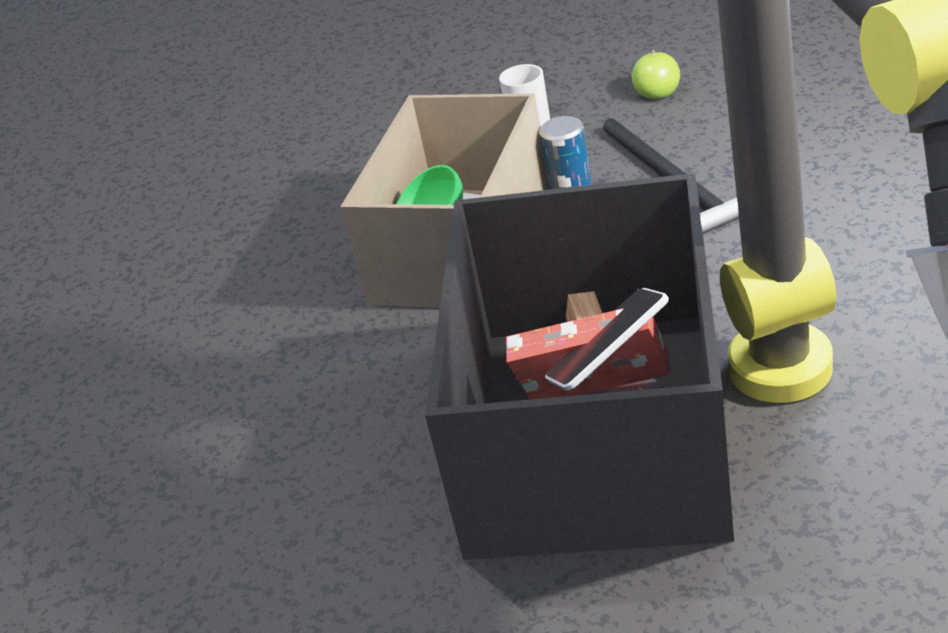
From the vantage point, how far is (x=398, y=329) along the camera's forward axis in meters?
1.837

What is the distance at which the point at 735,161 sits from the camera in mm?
1456

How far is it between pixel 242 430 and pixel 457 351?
0.371m

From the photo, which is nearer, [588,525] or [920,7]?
[920,7]

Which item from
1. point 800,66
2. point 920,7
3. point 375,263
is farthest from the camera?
point 800,66

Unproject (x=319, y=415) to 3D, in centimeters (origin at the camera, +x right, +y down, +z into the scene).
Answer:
(-20.1, 12.9, 172.1)

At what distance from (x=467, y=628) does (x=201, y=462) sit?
46.7 centimetres

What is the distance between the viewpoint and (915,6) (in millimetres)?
1095

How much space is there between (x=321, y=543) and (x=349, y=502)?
68 millimetres

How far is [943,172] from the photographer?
1.110 meters

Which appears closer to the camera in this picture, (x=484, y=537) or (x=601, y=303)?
(x=484, y=537)

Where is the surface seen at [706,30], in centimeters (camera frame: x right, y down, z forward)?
(41.9, -51.5, 237.7)

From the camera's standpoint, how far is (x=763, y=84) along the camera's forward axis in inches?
54.19

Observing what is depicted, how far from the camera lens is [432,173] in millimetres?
1925

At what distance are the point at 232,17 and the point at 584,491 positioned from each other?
1.733 metres

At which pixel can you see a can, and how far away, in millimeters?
[564,153], 1946 millimeters

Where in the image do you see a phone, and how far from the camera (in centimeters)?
[606,339], 145.1 centimeters

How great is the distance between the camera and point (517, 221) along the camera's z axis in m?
1.662

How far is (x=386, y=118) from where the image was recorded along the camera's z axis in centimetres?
232.6
